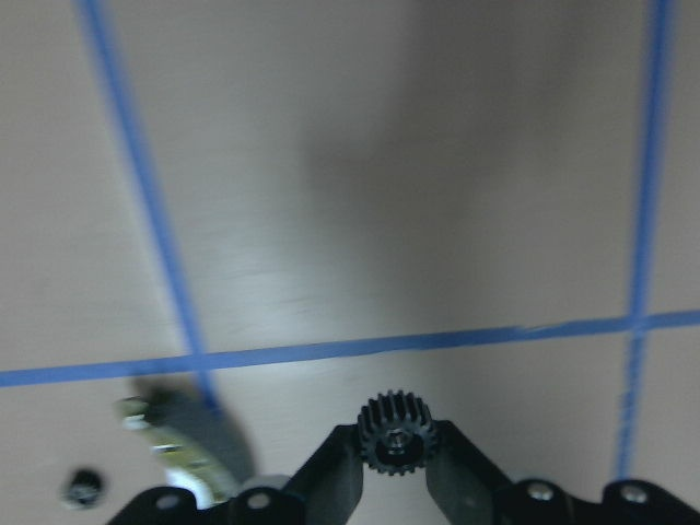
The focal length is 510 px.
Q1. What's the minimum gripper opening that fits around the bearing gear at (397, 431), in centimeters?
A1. 2.1 centimeters.

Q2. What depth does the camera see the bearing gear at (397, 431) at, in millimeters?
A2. 139 millimeters.

